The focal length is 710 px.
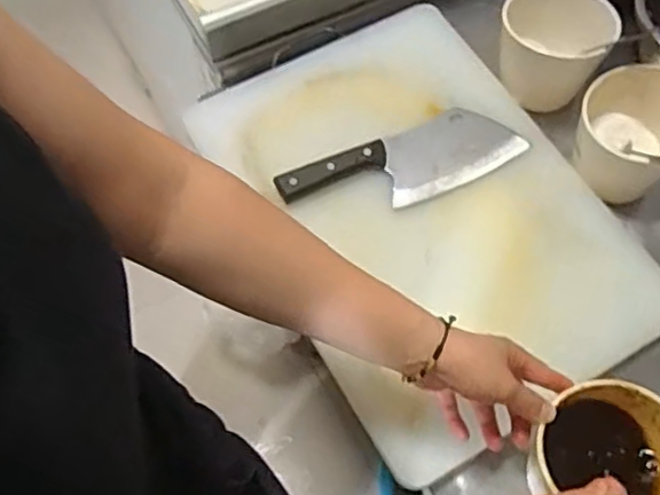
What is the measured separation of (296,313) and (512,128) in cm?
36.8

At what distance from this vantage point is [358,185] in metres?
0.691

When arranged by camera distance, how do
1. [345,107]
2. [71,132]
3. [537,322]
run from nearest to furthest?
[71,132] < [537,322] < [345,107]

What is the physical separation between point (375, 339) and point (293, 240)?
0.297 feet

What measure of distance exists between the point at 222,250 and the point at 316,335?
90 mm

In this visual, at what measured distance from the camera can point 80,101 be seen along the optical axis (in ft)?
1.273

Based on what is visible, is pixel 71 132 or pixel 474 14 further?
pixel 474 14

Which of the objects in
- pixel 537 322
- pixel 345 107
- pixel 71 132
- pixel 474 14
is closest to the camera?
pixel 71 132

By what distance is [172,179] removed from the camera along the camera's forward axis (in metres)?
0.424

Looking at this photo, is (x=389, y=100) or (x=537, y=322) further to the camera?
(x=389, y=100)

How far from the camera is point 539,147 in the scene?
71.7 centimetres

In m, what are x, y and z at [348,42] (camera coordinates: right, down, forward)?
(0.021, -0.224, 0.784)

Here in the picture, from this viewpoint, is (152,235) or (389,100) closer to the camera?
(152,235)

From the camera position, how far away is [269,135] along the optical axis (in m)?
0.702

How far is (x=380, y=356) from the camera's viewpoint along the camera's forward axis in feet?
1.618

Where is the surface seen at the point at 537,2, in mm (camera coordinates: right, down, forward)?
(210, -247, 719)

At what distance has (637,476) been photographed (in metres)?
0.542

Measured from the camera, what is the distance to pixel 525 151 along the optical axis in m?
0.713

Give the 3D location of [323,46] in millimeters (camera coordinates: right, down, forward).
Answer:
(-7, -218, 778)

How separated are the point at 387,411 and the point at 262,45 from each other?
0.416 meters

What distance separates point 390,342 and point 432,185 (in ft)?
0.800

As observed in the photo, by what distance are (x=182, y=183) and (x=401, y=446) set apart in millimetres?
296

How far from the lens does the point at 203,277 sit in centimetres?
45.5
